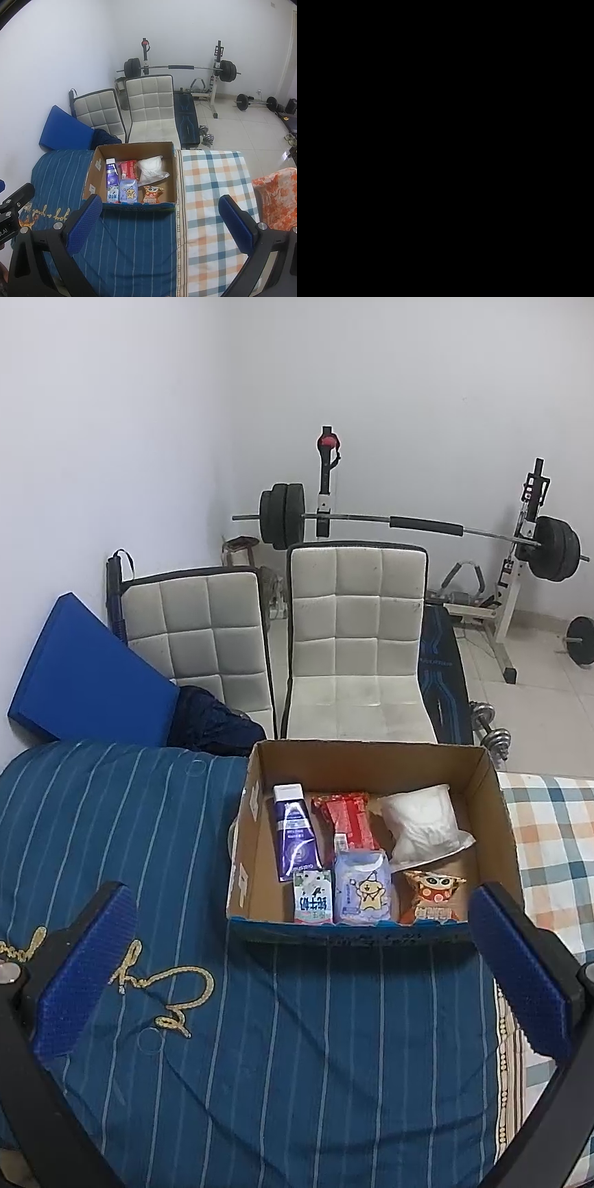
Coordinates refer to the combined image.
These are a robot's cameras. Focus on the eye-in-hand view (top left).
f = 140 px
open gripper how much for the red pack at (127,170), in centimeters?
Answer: 7.4 centimeters
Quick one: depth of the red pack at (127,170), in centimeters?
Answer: Looks like 60.5 centimeters.
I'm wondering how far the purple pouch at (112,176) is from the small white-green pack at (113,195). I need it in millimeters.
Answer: Looks like 94 millimeters.
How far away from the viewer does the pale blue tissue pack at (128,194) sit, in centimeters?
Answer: Depth: 54.2 centimeters.
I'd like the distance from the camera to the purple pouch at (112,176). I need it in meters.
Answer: Roughly 0.597 meters from the viewpoint.
